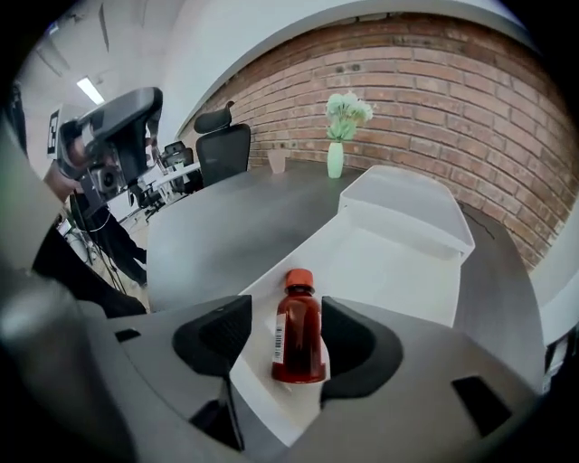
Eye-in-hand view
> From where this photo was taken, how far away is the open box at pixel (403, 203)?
16.1 centimetres, roughly.
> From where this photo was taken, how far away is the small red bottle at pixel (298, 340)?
9.0 centimetres, roughly.
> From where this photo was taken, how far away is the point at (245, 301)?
8.4 centimetres, roughly.
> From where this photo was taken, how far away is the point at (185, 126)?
165.3 centimetres, roughly.
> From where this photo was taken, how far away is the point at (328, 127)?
39.9 centimetres, roughly.
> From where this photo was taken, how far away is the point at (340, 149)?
41.7 centimetres, roughly.
